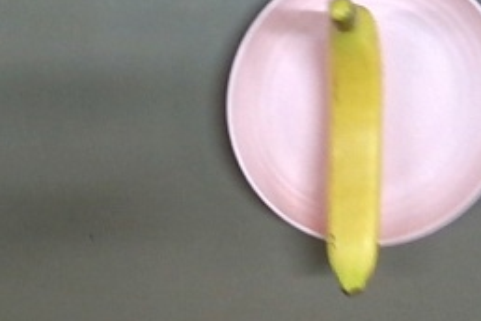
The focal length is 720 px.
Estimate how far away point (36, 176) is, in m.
0.524
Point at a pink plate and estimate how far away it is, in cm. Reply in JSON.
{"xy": [452, 86], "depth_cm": 50.5}
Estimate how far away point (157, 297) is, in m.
0.538
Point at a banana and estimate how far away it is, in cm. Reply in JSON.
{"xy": [355, 144], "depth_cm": 49.8}
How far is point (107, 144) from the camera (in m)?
0.521
